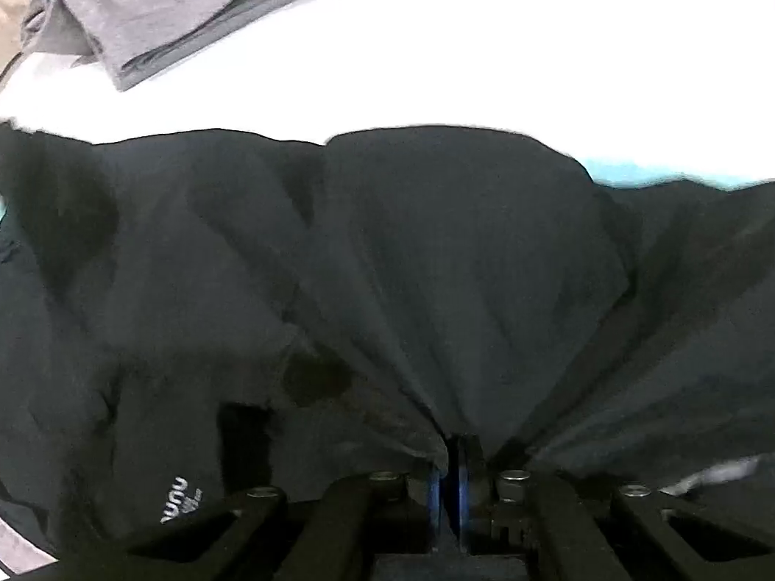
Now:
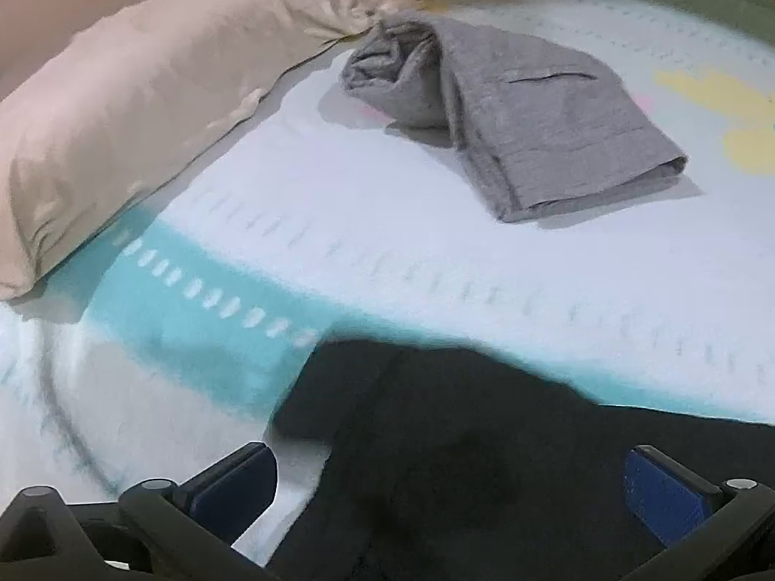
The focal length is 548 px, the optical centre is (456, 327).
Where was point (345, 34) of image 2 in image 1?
hidden
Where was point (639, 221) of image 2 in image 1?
[243, 39]
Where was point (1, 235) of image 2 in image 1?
out of view
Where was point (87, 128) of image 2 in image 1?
out of view
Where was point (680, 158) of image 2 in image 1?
out of view
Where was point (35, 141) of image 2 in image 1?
out of view
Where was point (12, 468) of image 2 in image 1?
out of view
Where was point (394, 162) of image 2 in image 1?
[62, 86]
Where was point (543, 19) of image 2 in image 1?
out of view
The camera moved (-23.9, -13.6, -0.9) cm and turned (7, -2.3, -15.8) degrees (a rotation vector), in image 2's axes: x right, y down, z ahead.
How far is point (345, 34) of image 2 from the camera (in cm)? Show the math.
Same point in image 1: hidden, so can't triangulate
Depth ≈ 56.7 cm
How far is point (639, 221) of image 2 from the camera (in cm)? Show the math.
Same point in image 1: (243, 39)
Lens distortion: too large to triangulate
Depth ≈ 41.3 cm
